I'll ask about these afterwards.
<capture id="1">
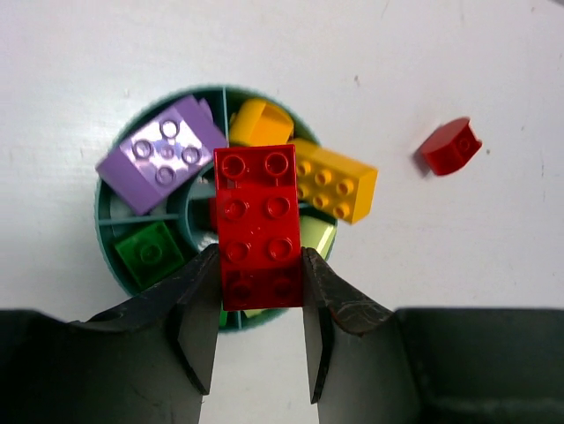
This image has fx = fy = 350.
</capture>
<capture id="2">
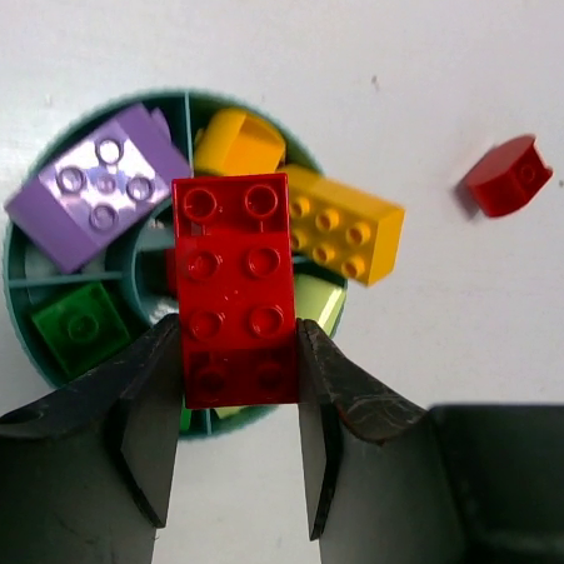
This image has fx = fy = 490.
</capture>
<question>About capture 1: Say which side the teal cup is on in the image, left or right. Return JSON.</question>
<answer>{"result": "left"}</answer>
